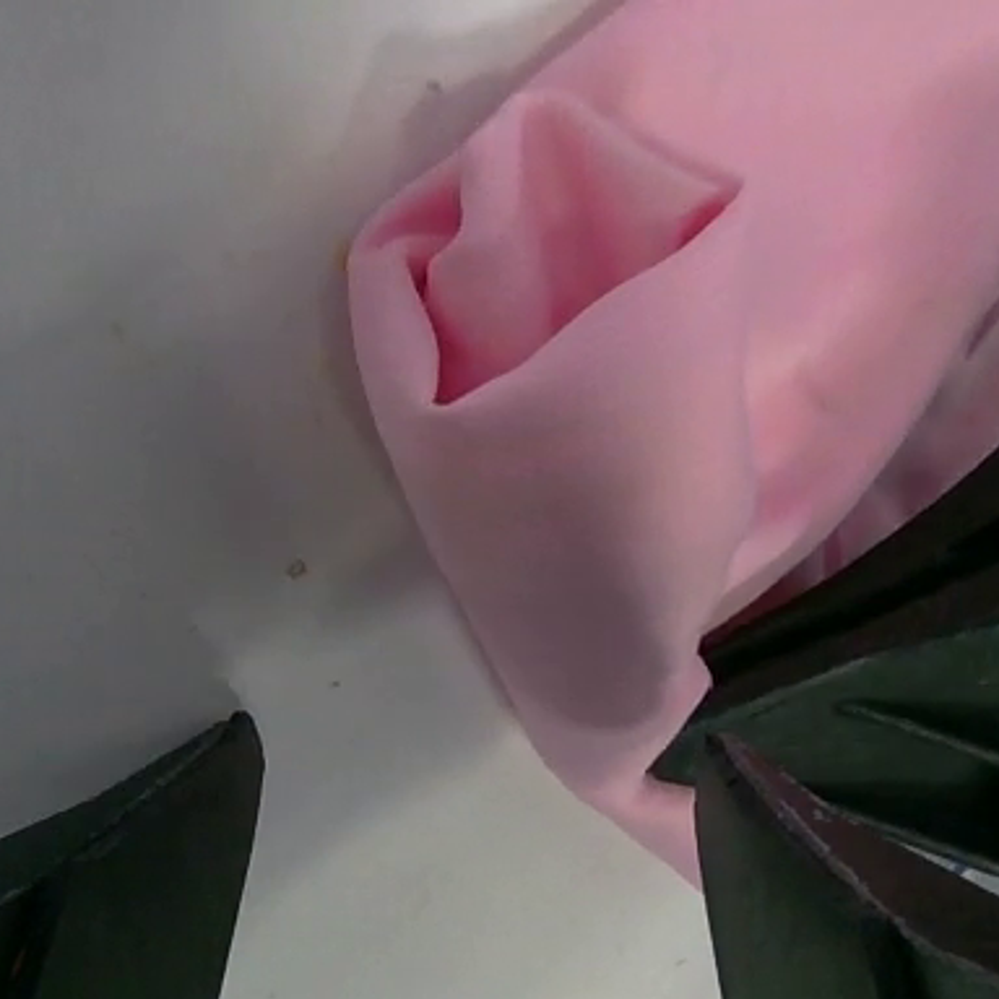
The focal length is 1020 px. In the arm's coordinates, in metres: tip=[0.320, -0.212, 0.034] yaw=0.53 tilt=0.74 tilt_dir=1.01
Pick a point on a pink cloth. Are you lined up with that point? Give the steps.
Pink cloth: at (771, 253)
Spot straight below the gripper: (382, 672)
Gap right in the picture ~ 0.072 m
Gap up in the picture ~ 0.059 m
Picture right, in the arm's axes = (cos(yaw), sin(yaw)) = (cos(0.53), sin(0.53)) = (0.863, 0.506)
Picture up, in the arm's axes = (-sin(yaw), cos(yaw)) = (-0.506, 0.863)
Move = gap right * picture right + gap up * picture up = 0.072 * (0.863, 0.506) + 0.059 * (-0.506, 0.863) = (0.032, 0.087) m
New position = tip + move = (0.320, -0.212) + (0.032, 0.087) = (0.352, -0.125) m
Length of the move = sqrt(0.032**2 + 0.087**2) = 0.093 m
Lined up (within 0.02 m)? 0.093 >= 0.02, so no
